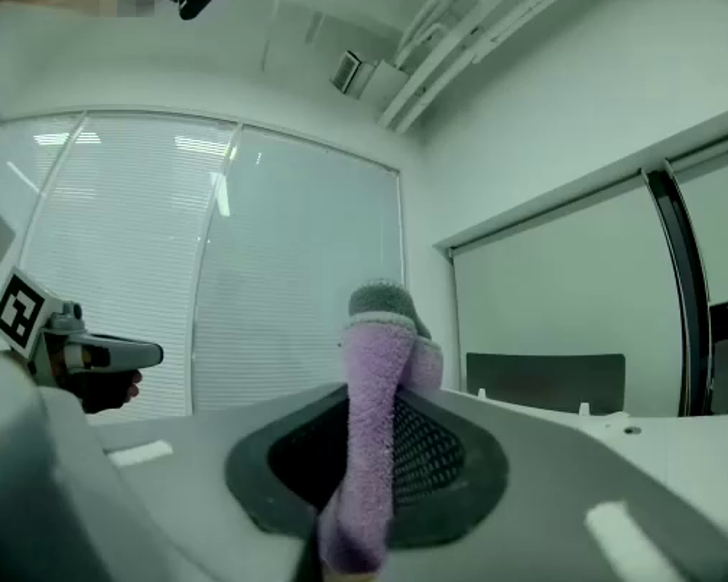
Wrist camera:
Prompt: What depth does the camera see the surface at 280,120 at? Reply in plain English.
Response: Its depth is about 126cm.

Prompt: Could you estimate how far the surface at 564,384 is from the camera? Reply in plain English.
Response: It's roughly 71cm from the lens.

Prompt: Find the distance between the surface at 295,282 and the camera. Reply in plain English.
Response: 119cm from the camera.

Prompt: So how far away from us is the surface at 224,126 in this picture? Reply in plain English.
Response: 109cm.

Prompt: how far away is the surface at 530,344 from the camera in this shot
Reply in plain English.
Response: About 105cm.

